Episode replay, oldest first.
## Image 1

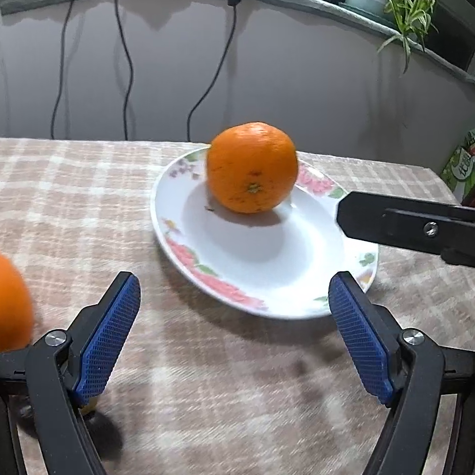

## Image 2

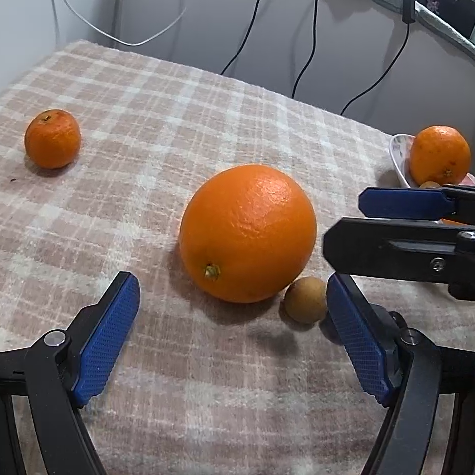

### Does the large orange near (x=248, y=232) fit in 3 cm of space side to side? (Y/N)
N

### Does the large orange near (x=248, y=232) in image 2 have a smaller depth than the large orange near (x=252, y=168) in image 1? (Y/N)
Y

